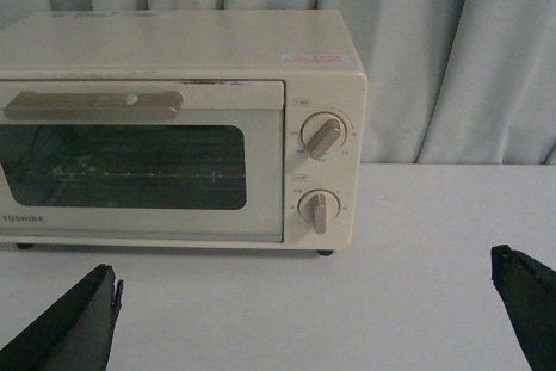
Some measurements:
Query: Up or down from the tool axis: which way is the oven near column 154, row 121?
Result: Down.
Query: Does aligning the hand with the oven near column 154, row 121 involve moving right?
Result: No.
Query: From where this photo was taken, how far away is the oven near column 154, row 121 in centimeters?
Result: 35.9 centimetres.
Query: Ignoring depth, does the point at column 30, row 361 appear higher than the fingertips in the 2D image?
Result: No.
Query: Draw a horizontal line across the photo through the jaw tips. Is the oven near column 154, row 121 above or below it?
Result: Above.
